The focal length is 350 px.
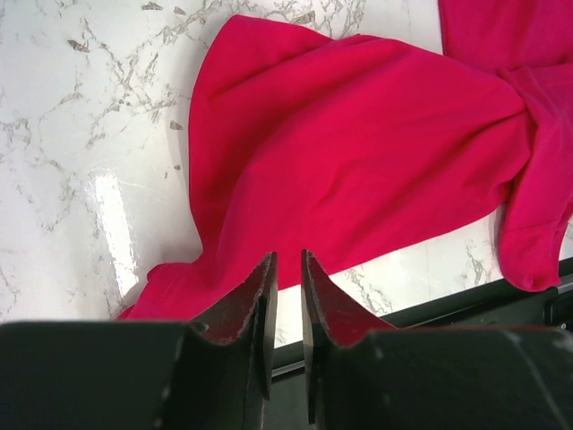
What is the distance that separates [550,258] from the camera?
40.7 centimetres

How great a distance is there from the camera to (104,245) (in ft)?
0.914

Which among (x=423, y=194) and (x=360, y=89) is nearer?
(x=360, y=89)

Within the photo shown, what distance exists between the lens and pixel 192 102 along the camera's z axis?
276mm

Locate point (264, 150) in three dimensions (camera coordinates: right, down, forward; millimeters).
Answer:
(-21, -52, 279)

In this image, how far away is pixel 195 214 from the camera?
291 mm

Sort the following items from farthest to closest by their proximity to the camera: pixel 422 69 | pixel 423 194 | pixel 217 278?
pixel 423 194 → pixel 422 69 → pixel 217 278

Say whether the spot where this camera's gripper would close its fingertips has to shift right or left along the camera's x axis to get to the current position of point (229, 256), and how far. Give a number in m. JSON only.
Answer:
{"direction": "left", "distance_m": 0.045}

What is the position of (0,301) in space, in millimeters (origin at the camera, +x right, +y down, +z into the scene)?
(-218, 64, 260)

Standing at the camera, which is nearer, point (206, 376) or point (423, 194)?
point (206, 376)

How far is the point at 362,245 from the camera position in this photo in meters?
0.342

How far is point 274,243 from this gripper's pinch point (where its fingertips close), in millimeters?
148

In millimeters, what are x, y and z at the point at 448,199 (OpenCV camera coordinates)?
(163, -18, 363)

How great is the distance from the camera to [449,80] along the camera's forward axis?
333mm

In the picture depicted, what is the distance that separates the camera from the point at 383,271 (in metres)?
0.368

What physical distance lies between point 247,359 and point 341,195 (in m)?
0.274

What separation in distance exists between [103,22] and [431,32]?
0.989 feet

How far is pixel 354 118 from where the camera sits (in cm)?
30.8

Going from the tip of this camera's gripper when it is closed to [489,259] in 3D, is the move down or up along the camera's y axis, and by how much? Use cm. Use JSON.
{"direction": "down", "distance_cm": 3.2}

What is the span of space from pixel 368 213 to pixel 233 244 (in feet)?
0.467

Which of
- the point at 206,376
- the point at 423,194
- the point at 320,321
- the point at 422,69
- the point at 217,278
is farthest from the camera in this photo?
the point at 423,194

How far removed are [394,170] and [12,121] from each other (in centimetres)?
31.5

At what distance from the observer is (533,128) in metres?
0.360

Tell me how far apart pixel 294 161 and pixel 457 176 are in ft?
0.597

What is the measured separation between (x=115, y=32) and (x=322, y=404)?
0.298 meters

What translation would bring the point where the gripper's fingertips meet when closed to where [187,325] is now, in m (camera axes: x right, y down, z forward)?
(-0.010, -0.006, -0.109)
